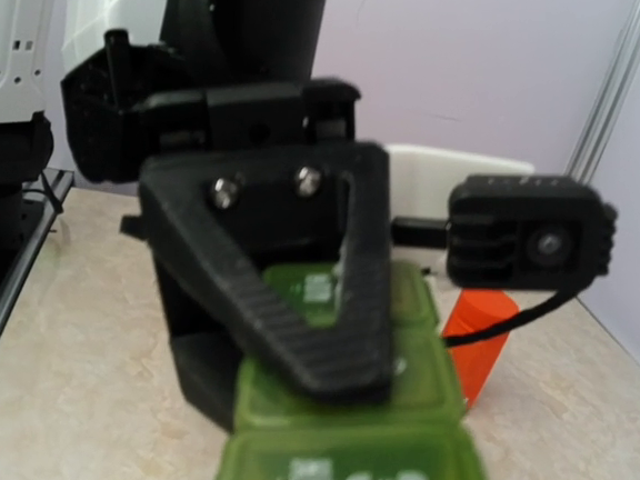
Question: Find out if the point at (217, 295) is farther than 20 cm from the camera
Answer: No

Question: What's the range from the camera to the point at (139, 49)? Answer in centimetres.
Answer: 25.7 cm

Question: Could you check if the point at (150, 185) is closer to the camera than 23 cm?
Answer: Yes

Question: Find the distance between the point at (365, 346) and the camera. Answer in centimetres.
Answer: 9.8 cm

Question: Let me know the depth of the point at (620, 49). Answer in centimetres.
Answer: 78.0 cm

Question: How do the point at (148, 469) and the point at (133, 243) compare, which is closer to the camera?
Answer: The point at (148, 469)

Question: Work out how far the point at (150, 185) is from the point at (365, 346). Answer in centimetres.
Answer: 6.7 cm

